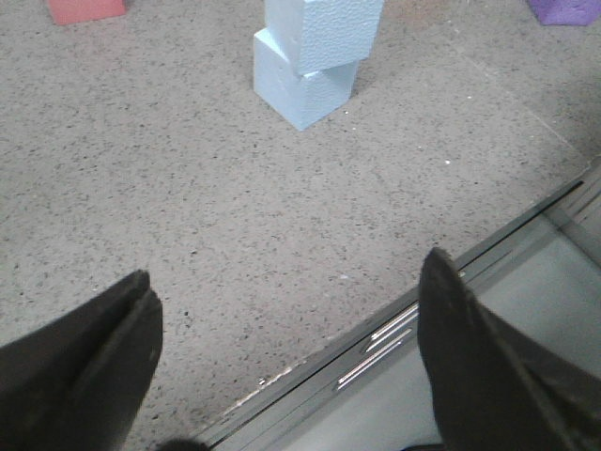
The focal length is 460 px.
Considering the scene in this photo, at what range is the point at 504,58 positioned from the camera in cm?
45.3

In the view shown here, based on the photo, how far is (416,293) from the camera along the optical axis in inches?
12.19

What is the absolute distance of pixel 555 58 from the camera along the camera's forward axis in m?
0.46

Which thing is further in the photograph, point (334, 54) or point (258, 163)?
point (258, 163)

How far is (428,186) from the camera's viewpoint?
35.9cm

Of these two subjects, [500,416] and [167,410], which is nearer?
[500,416]

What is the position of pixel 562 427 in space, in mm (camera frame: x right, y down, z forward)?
(38, 32, 67)

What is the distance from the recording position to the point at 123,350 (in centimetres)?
9.1

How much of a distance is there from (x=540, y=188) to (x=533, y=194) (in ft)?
0.03

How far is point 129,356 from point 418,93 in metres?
0.38

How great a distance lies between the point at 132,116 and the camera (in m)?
0.37

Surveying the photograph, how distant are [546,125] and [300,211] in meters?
0.24

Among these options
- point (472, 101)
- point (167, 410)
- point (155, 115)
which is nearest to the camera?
point (167, 410)

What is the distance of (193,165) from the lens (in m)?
0.35

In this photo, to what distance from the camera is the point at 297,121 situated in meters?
0.37

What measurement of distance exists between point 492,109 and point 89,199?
0.34m

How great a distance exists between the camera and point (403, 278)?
0.32 m

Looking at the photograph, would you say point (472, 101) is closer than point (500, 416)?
No

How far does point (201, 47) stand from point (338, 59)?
6.00 inches

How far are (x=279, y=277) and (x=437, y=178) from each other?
152 mm

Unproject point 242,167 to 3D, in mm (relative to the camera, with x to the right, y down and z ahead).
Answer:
(-45, -28, 352)

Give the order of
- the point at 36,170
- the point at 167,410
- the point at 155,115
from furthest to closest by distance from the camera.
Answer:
the point at 155,115 → the point at 36,170 → the point at 167,410

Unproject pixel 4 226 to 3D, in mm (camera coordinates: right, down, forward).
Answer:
(-197, 15, 308)
